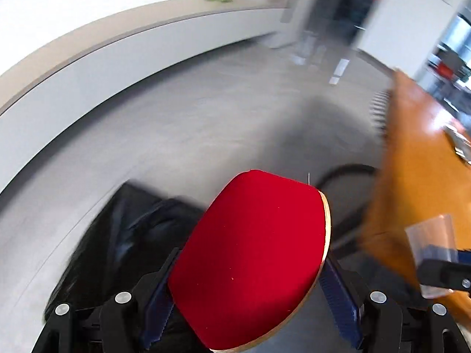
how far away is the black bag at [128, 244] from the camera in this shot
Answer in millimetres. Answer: 392mm
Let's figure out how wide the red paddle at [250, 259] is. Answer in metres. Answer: 0.056m
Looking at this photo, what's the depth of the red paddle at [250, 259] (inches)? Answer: 3.4in
